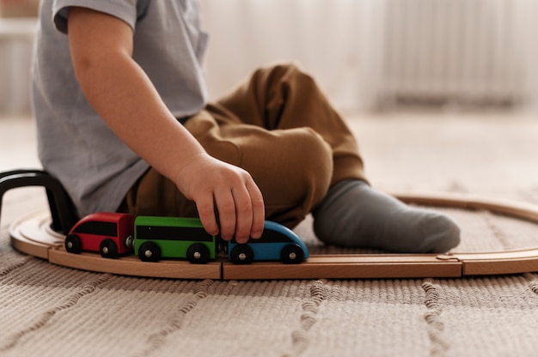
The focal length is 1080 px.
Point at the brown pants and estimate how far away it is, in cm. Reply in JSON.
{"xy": [265, 148], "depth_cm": 104.2}
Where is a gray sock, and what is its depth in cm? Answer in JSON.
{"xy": [380, 222], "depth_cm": 107.1}
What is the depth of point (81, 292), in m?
0.93
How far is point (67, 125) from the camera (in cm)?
110.0
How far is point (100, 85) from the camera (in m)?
0.97
